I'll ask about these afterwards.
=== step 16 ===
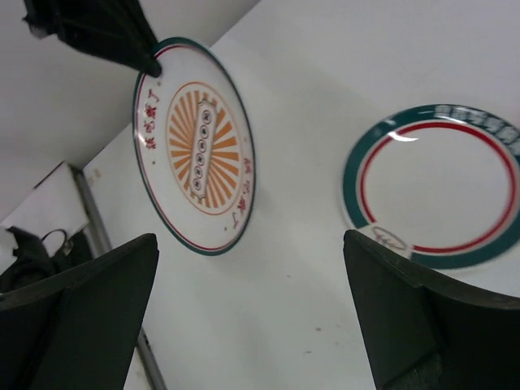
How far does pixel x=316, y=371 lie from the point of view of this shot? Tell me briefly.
34.4 centimetres or so.
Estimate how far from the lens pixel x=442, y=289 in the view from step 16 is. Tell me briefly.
About 7.8 centimetres from the camera.
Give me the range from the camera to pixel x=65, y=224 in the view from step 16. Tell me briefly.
About 60.6 centimetres from the camera.
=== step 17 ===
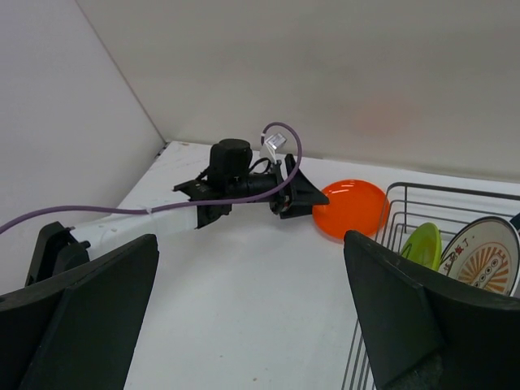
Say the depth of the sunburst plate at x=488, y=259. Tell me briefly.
The depth is 41.8 centimetres.
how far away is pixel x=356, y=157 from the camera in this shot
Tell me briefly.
73.3 centimetres or so.
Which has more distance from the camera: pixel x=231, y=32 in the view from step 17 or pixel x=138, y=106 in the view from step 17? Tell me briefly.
Farther: pixel x=138, y=106 in the view from step 17
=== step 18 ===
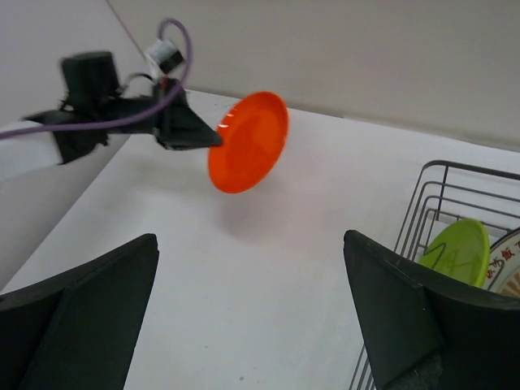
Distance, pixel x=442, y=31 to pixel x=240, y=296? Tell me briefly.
Just about 46.7 centimetres.
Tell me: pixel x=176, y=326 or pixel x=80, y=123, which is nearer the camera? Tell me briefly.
The closer one is pixel x=80, y=123.
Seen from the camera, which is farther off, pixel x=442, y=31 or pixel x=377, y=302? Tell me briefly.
Pixel x=442, y=31 sits farther back.
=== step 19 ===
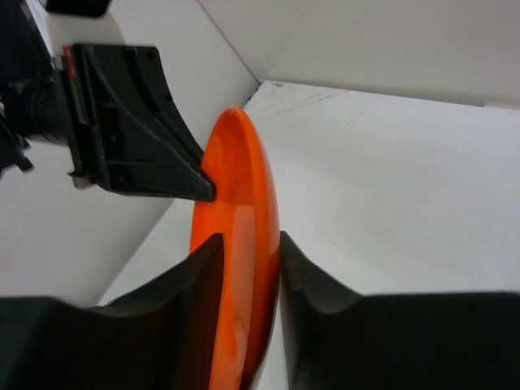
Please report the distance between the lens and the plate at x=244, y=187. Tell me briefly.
It's about 18.2 centimetres away.
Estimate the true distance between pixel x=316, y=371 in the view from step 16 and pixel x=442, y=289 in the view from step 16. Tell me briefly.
Estimated: 31.3 centimetres.
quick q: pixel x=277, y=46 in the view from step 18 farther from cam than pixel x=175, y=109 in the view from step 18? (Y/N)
Y.
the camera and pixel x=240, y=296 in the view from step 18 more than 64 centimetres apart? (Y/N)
N.
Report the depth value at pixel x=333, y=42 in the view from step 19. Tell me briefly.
Its depth is about 52.9 centimetres.
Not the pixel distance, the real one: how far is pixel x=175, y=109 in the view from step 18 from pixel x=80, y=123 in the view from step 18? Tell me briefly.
12.8 centimetres or so.
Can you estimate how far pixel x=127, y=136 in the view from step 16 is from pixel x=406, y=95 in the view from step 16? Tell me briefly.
51.2 centimetres or so.
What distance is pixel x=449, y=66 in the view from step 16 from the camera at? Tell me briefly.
It's roughly 41.1 centimetres from the lens.
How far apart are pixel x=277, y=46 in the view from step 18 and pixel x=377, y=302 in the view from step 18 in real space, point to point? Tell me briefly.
About 55.9 centimetres.
